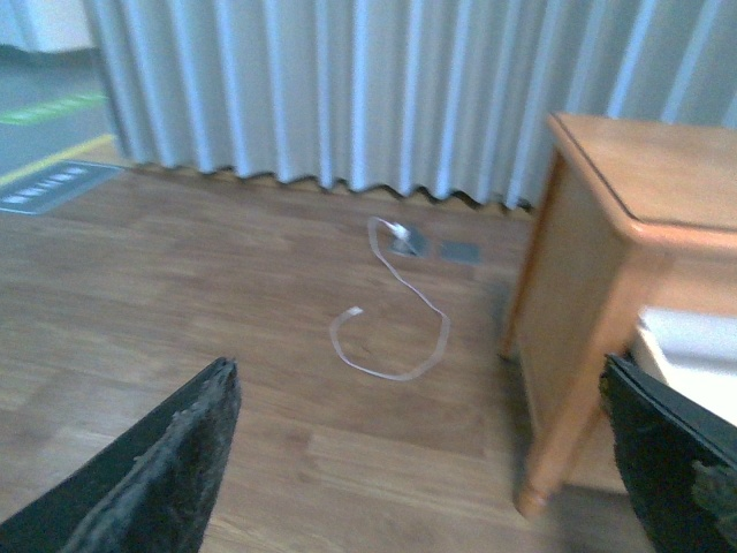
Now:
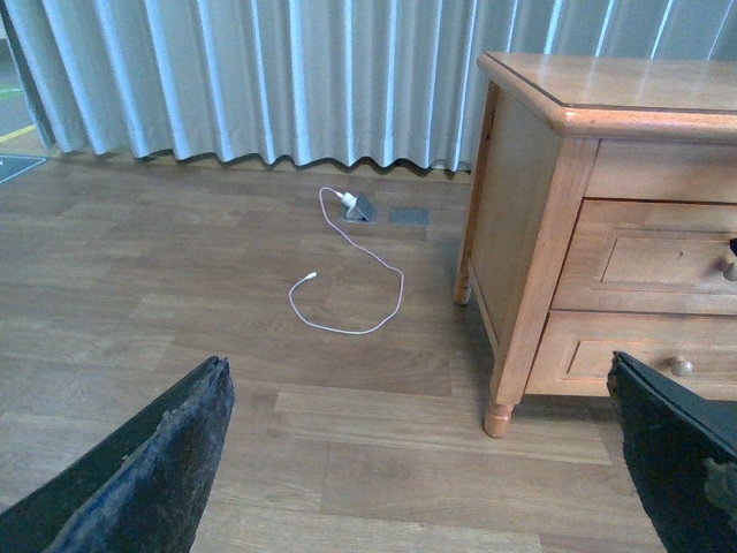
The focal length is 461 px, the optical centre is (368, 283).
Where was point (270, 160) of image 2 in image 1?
[325, 183]
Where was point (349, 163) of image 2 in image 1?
[403, 191]
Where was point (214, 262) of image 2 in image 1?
[264, 288]
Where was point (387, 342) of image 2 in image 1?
[424, 391]
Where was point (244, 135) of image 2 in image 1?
[303, 158]
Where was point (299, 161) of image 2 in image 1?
[354, 186]
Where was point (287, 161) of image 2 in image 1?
[341, 185]
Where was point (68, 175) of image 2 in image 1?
[139, 186]
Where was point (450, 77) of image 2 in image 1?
[513, 114]
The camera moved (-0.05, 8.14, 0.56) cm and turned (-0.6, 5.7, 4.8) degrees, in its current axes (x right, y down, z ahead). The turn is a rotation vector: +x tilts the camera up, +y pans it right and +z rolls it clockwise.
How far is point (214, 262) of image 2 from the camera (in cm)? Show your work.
Same point in image 1: (264, 288)
Lens distortion: small
With the camera's turn undone = (264, 288) rotated by (0.6, -5.7, -4.8) degrees = (215, 294)
Disparity in y = 294 − 262 = 32 px
Pixels from centre = 294 − 283 = 11 px
Depth = (focal length × move down − pixels from centre × move ahead) / disparity = (461 × 8.14 − 11 × 0.56) / 32 = (3752.54 − 6.16) / 32 = 3746.38 / 32 = 117.1 cm
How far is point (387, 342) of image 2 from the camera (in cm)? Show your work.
Same point in image 1: (424, 391)
Lens distortion: small
With the camera's turn undone = (424, 391) rotated by (0.6, -5.7, -4.8) degrees = (386, 382)
Disparity in y = 382 − 342 = 40 px
Pixels from centre = 382 − 283 = 99 px
Depth = (focal length × move down − pixels from centre × move ahead) / disparity = (461 × 8.14 − 99 × 0.56) / 40 = (3752.54 − 55.44) / 40 = 3697.1 / 40 = 92.4 cm
